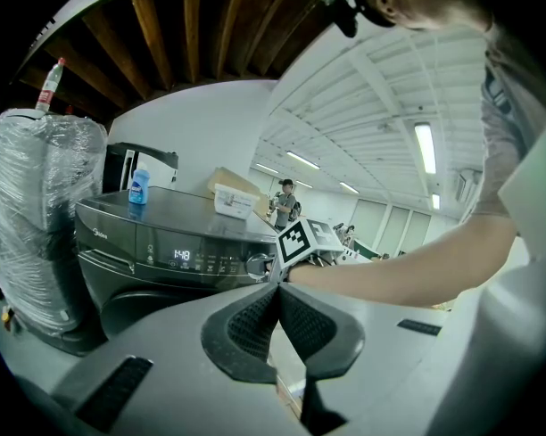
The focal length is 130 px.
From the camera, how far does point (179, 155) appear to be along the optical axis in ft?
4.033

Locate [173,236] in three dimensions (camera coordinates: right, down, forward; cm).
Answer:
(-19.9, 3.7, 23.3)

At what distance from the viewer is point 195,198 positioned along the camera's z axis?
1.995ft

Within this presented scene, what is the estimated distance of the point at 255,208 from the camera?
1.099 meters

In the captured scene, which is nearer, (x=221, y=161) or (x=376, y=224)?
(x=221, y=161)

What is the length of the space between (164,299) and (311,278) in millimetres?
308

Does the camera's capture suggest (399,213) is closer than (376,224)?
Yes

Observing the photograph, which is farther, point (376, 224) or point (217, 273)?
point (376, 224)

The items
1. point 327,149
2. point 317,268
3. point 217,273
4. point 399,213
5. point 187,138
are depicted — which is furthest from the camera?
point 399,213

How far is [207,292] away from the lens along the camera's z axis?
286mm

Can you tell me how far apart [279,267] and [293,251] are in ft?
0.129

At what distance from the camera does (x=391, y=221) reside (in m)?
4.231

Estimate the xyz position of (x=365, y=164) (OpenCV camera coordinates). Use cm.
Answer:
(237.8, -138.8, 293.9)

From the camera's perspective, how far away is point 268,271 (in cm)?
24.3

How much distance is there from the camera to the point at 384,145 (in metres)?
1.877

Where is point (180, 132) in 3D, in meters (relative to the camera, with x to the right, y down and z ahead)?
(-1.002, -0.931, 1.149)

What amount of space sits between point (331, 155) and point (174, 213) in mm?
3830

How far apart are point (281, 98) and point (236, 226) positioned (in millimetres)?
2047

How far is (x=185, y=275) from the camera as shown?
0.256 m

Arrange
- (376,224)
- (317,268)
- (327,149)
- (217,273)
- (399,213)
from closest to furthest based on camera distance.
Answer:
(317,268), (217,273), (327,149), (399,213), (376,224)

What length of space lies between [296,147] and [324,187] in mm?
2632

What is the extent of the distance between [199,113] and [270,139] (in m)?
2.792

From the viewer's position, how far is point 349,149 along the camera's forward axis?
2623 mm
